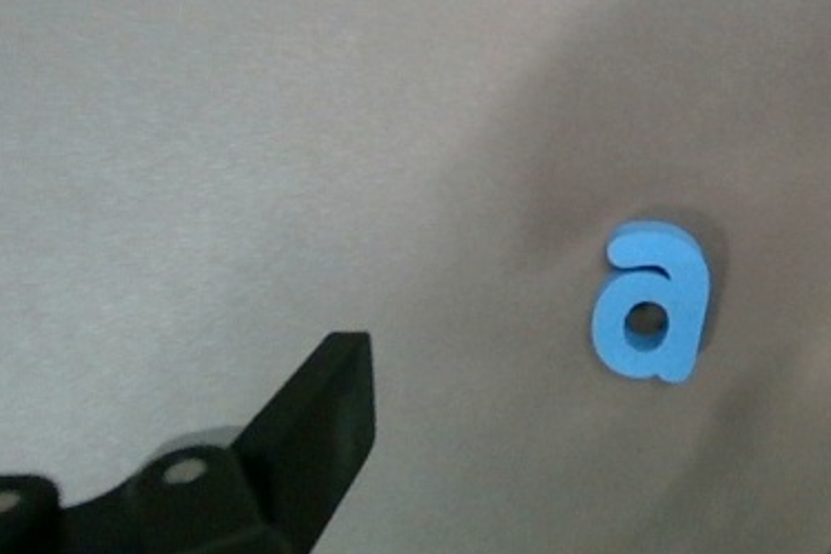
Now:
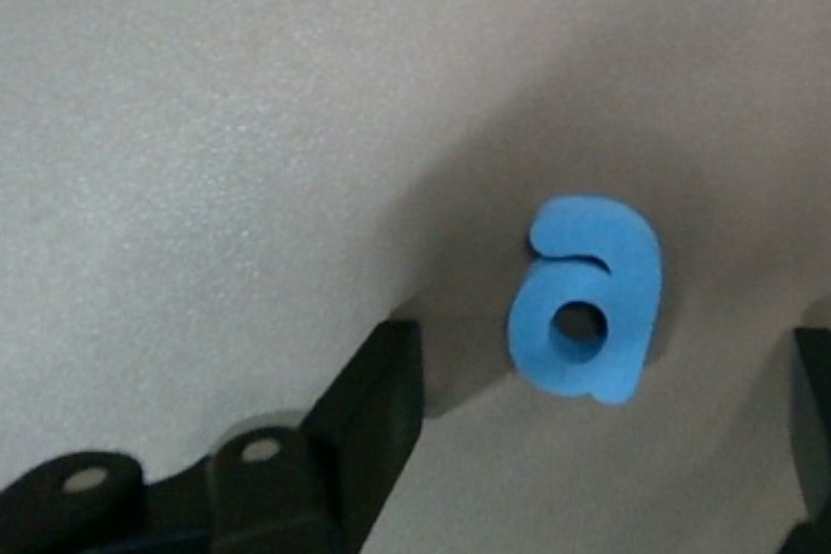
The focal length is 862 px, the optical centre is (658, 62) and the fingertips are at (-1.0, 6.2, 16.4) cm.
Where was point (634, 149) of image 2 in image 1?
[682, 175]
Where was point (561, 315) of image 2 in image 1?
[633, 313]
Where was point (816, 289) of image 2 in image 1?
out of view
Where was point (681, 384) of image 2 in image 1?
[728, 365]
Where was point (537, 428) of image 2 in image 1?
[613, 405]
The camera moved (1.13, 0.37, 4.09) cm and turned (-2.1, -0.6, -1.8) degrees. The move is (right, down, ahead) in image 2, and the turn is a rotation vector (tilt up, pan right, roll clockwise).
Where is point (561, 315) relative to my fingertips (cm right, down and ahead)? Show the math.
In image 1: (633, 313)
Lens distortion: small
Corrected for the turn = (633, 313) rotated by (2.1, 0.6, 1.8) degrees = (635, 278)
Shift in x = 635 - 561 = 74 px
Pixels from centre = 635 - 658 = -23 px
Depth = (focal length * move right - pixels from centre * move ahead) / shift = (862 * 1.13 - (-23) * 4.09) / 74 = (974.06 - (-94.07)) / 74 = 1068.13 / 74 = 14.4 cm
Right of the camera = (x - centre x) * depth / focal length = (561 - 658) * 14.4 / 862 = -1.6 cm
Down from the camera = (y - centre y) * depth / focal length = (315 - 62) * 14.4 / 862 = 4.2 cm
Offset = (right, down, depth) - fingertips = (-1.6, 4.2, 14.4) - (-1.0, 6.2, 16.4) = (-0.6, -2.0, -2.0) cm
If I closed now, would that point be between the fingertips? no
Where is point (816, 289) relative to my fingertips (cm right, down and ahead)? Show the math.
In image 1: out of view, so can't triangulate
Depth by eye: about 15.0 cm
Right of the camera = (x - centre x) * depth / focal length = (816 - 658) * 15.0 / 862 = 2.7 cm
Down from the camera = (y - centre y) * depth / focal length = (289 - 62) * 15.0 / 862 = 4.0 cm
Offset = (right, down, depth) - fingertips = (2.7, 4.0, 15.0) - (-1.0, 6.2, 16.4) = (3.7, -2.2, -1.4) cm
If I closed now, would that point be between the fingertips? no
